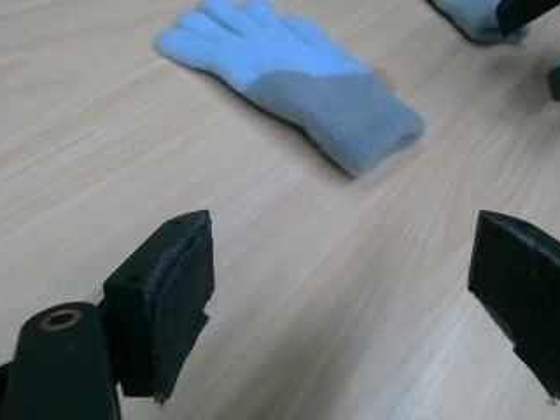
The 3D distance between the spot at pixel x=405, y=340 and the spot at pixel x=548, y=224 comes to 0.11 m.
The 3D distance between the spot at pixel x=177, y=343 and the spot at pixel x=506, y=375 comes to 0.12 m.
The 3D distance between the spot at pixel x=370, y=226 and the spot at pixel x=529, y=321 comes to 0.08 m.
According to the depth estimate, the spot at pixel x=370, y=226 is 0.16 m from the camera.
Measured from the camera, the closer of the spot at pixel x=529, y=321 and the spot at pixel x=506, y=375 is the spot at pixel x=529, y=321.
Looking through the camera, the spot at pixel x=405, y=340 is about 0.13 m away.
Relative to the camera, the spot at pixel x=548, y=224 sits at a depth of 0.18 m.
